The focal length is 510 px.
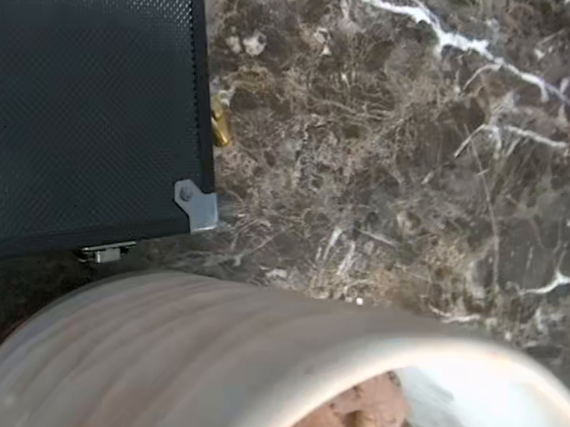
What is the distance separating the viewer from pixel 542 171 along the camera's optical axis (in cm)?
51.6

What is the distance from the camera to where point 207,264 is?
298mm

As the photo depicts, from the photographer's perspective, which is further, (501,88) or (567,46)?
(567,46)

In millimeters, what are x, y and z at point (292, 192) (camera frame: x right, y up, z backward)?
(1, 12, -340)

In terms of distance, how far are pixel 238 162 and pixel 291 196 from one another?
0.146 ft

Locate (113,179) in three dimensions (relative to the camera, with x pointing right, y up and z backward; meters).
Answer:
(-0.068, 0.013, -0.197)

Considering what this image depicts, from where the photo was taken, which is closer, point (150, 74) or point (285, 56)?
point (150, 74)

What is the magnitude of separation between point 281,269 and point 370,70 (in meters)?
0.143

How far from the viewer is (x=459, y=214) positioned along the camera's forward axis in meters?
0.447

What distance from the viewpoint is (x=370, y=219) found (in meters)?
0.385

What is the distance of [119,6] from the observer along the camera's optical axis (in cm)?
19.9

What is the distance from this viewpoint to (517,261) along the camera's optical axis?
1.626 feet

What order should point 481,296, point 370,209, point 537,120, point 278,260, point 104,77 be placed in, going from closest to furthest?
point 104,77, point 278,260, point 370,209, point 481,296, point 537,120

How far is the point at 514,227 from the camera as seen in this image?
1.611 feet

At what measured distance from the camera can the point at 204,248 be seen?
29.7 cm

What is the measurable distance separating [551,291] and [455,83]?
199mm

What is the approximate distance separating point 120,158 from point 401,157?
0.814ft

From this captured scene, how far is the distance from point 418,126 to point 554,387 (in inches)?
10.44

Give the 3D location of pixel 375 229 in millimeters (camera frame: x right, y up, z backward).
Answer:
(55, -11, -389)

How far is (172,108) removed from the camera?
215 mm

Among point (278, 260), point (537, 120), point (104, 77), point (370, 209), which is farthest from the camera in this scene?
point (537, 120)

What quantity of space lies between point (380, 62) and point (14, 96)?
27.5 cm

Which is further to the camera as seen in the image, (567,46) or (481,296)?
(567,46)
